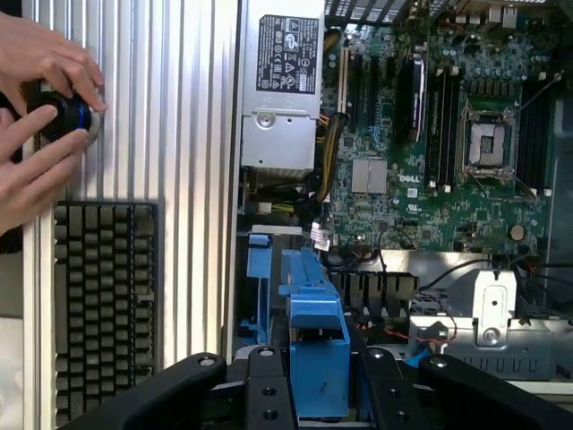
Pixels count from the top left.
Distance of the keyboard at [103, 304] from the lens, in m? 0.442
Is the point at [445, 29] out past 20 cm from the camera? yes
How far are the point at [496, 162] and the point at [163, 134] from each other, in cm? 44.2
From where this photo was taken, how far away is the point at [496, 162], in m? 0.460
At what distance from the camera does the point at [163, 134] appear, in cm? 46.7
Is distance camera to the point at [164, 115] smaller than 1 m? yes
